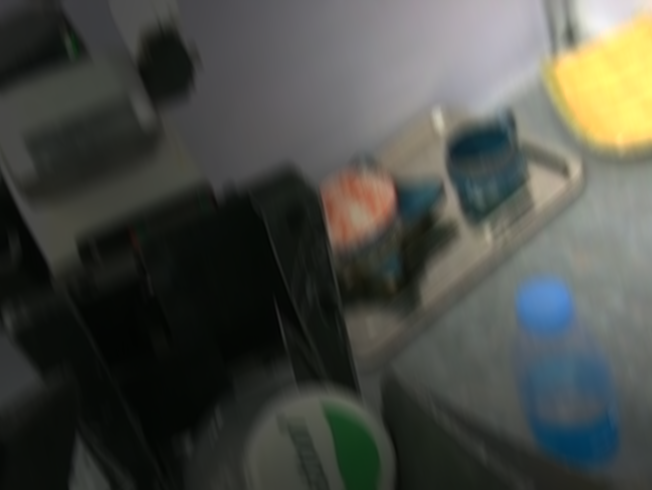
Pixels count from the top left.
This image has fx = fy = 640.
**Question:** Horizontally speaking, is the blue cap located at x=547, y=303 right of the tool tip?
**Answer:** Yes.

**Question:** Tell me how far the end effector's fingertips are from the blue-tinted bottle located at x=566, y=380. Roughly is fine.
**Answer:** 347 mm.

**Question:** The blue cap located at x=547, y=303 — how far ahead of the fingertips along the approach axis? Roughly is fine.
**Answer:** 165 mm.

